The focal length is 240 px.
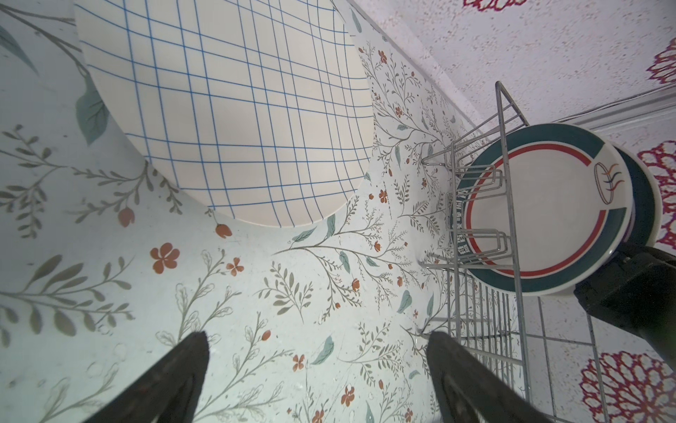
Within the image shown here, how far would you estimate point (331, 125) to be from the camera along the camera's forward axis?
0.247 m

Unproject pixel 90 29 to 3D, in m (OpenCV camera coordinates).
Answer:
(-0.134, -0.098, 0.136)

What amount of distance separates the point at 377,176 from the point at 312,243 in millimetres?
127

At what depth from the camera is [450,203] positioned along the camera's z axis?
0.398 metres

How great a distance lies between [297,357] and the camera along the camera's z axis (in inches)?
7.54

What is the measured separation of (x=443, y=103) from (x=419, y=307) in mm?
353

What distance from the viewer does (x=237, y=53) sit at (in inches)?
7.49

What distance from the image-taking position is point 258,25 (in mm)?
205

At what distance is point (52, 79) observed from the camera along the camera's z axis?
12.7 cm

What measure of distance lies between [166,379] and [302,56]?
25.4cm

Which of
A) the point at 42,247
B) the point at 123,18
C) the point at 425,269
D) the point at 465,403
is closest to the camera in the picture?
the point at 465,403

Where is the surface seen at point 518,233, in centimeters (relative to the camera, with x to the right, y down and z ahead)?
(24.6, 2.8, 29.5)

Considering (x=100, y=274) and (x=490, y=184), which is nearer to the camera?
(x=100, y=274)

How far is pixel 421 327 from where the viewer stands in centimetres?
30.5

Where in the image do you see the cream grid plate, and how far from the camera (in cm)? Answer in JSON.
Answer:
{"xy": [226, 110], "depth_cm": 18.0}

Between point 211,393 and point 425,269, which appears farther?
point 425,269

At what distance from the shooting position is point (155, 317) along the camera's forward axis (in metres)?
0.141

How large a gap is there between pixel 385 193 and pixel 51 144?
0.281m
